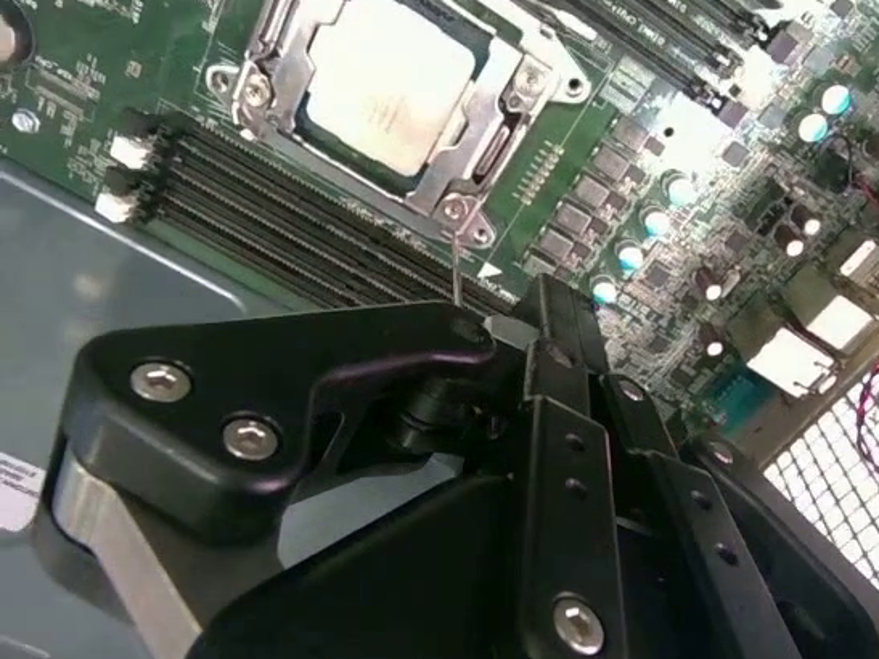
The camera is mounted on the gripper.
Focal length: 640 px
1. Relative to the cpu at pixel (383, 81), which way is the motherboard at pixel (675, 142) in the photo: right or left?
right
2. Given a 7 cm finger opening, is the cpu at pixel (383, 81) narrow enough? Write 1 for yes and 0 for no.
1
